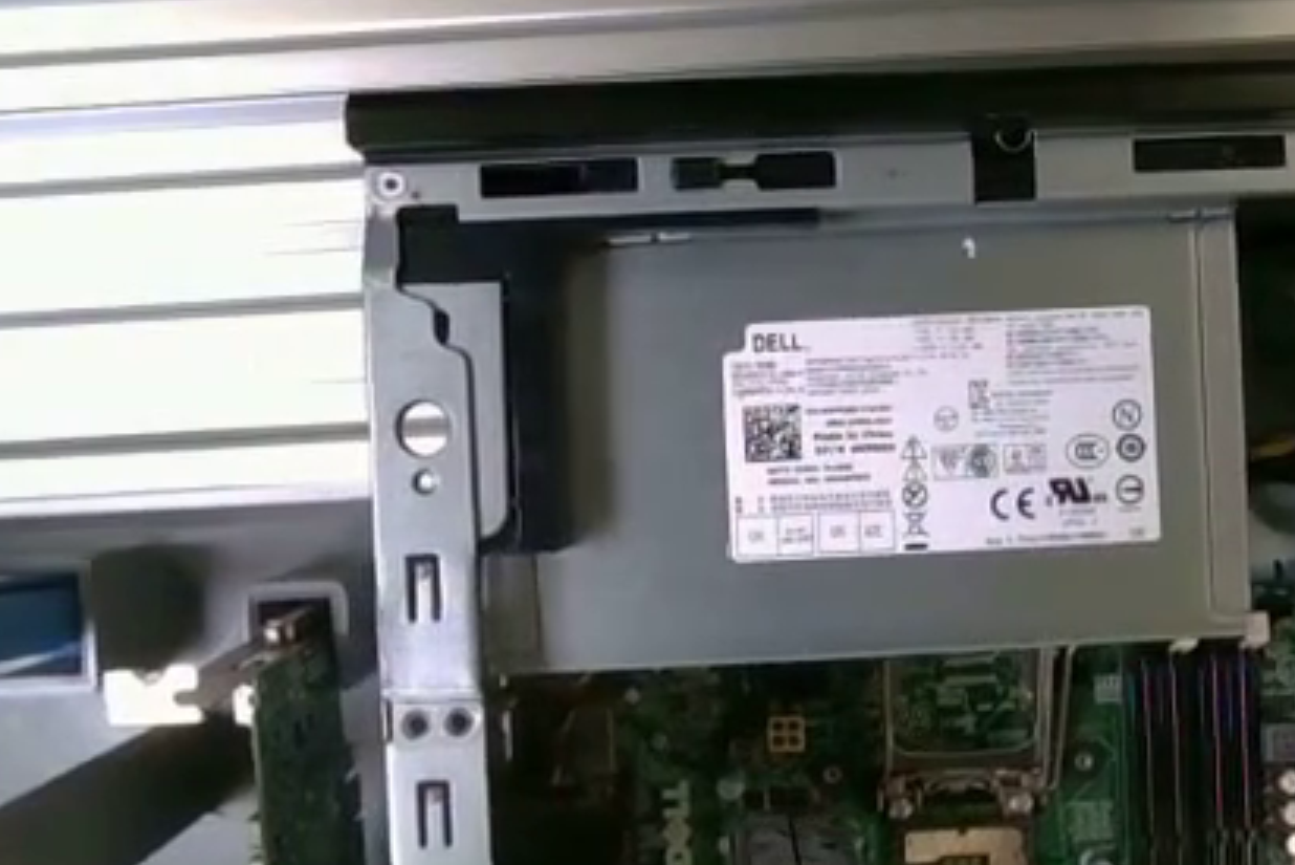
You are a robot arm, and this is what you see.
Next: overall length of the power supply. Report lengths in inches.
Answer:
approximately 4.7in
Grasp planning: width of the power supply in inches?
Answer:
approximately 3.1in
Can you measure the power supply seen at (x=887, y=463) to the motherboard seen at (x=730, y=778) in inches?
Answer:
approximately 6.5in
